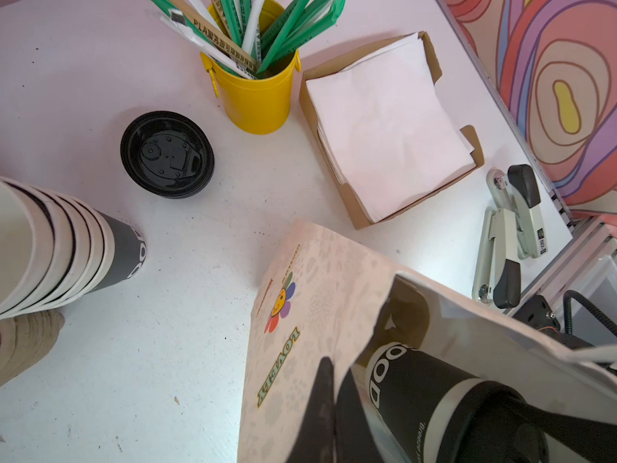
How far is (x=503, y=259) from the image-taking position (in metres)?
0.366

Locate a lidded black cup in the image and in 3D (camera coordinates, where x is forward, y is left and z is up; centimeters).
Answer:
(401, 381), at (22.5, -8.3, -12.5)

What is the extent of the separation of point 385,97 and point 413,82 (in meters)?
0.053

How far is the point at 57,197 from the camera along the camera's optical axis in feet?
0.668

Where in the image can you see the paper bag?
(300, 280)

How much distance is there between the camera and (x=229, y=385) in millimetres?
337

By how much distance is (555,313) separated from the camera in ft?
1.362

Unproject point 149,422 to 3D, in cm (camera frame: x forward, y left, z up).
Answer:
(32.2, 18.3, -20.8)

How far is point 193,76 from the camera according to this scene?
0.369 meters

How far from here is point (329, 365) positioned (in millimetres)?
88

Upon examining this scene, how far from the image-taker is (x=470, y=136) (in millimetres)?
370

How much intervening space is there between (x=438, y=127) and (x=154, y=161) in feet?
1.275

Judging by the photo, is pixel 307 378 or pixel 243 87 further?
pixel 243 87

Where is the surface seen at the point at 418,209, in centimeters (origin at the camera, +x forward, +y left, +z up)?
(39.9, -17.8, 3.3)

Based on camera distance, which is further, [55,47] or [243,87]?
[55,47]

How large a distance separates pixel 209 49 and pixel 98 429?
38.8cm

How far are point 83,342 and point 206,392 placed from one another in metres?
0.147

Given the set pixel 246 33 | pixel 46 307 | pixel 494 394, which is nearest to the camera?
pixel 494 394

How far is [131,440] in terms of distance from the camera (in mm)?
318
